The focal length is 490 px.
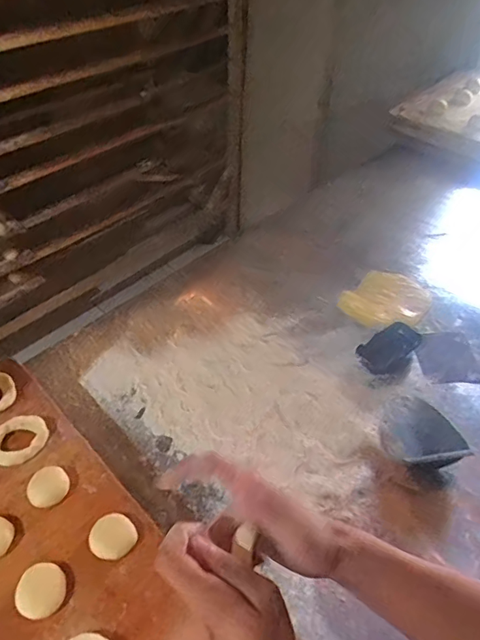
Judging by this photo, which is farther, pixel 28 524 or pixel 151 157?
pixel 151 157

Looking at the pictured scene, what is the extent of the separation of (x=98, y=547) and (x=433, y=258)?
80.1 centimetres

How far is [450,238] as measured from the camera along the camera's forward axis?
1022 mm

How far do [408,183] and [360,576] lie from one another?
3.699 feet

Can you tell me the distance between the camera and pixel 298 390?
71.6 centimetres

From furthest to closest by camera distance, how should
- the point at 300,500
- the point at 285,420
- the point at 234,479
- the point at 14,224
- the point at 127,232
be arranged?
the point at 127,232 > the point at 14,224 > the point at 285,420 > the point at 300,500 > the point at 234,479

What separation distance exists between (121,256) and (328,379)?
1.673 metres

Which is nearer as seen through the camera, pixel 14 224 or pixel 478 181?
pixel 478 181

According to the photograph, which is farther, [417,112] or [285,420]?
[417,112]

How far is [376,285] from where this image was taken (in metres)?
0.871

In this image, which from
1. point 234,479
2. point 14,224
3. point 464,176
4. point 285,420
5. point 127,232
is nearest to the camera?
point 234,479

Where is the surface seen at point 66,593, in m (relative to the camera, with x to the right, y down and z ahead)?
(-0.166, 0.262, 0.471)

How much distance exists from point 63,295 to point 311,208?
127.9 cm

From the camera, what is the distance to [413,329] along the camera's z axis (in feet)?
2.622

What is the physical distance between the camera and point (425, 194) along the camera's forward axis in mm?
1325

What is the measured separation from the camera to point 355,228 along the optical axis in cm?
96.0

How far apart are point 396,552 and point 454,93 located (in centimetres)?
139.8

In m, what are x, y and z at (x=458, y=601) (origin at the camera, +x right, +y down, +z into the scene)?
(0.169, 0.218, 0.379)

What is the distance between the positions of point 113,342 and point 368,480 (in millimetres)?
424

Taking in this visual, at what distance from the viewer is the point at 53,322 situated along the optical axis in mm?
1981

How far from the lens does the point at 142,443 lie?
0.656 meters

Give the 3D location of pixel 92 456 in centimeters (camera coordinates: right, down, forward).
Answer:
(-17.3, 15.9, 57.7)

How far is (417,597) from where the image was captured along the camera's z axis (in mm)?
381
